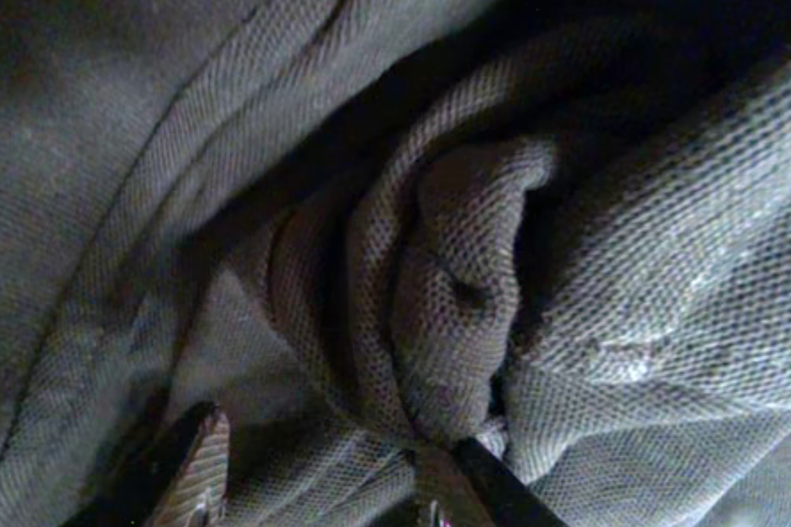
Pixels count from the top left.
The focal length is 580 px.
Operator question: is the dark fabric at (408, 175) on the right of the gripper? yes
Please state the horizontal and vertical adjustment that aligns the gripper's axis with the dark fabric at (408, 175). The gripper should go 0.013 m to the right and 0.042 m up.
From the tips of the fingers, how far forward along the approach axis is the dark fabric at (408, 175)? 0.007 m in the pointing direction.
